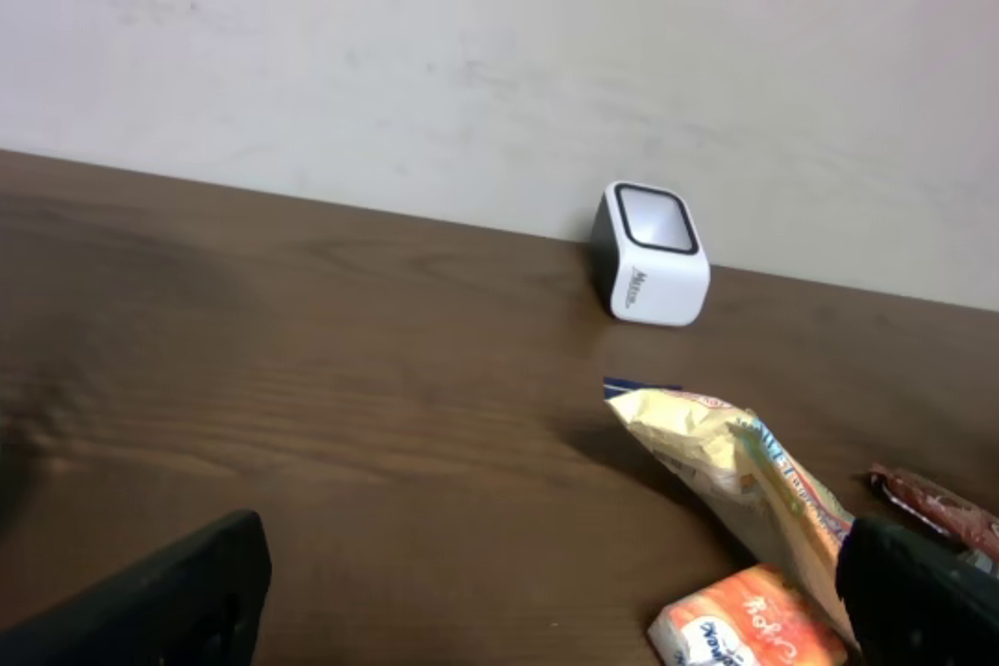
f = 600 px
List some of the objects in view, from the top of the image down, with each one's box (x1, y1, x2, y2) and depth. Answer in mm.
1. white square speaker: [590, 181, 710, 326]; 501 mm
2. orange snack packet: [649, 564, 847, 666]; 269 mm

